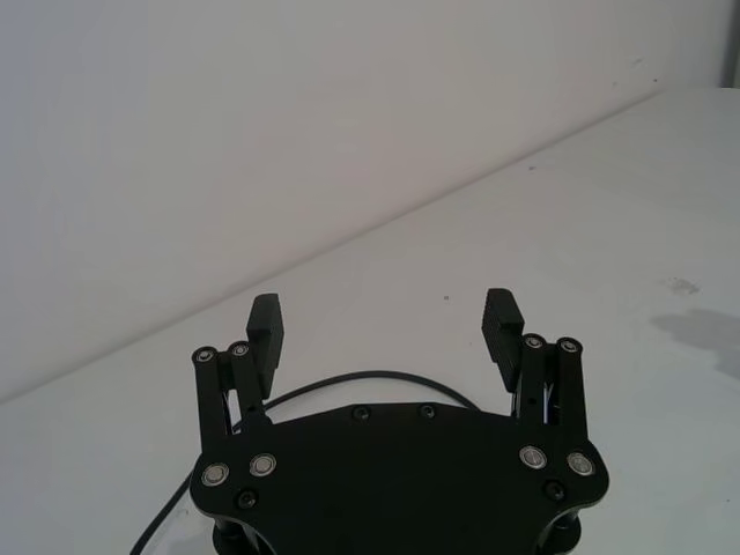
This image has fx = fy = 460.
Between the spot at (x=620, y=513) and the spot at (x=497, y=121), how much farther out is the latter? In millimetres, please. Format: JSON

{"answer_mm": 378}

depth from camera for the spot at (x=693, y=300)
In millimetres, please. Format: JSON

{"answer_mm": 377}

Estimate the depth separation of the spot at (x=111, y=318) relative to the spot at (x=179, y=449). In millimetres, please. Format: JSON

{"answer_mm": 88}

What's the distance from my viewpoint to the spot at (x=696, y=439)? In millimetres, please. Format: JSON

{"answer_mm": 282}

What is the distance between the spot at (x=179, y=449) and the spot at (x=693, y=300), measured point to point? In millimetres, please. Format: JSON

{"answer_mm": 450}

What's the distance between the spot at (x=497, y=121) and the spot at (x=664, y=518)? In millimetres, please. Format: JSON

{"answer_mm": 523}

